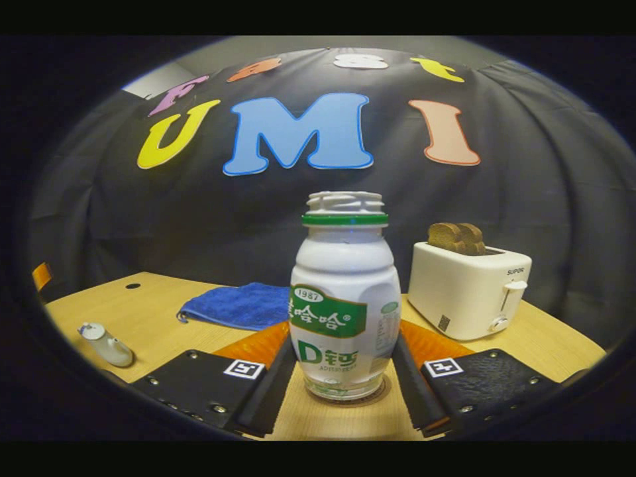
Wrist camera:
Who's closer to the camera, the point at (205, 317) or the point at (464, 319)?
The point at (464, 319)
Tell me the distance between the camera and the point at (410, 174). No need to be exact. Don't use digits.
Thirty-nine centimetres
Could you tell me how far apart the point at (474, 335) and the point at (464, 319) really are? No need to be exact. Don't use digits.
Four centimetres
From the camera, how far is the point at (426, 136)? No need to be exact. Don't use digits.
Thirty-six centimetres
